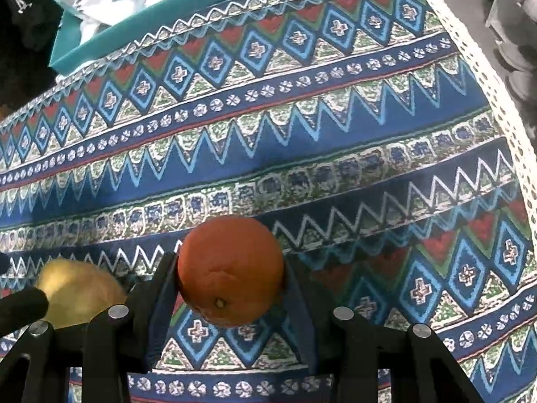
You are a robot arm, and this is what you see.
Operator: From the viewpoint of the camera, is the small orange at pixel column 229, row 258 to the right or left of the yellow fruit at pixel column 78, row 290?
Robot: Right
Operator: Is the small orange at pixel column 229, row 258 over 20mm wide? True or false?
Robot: True
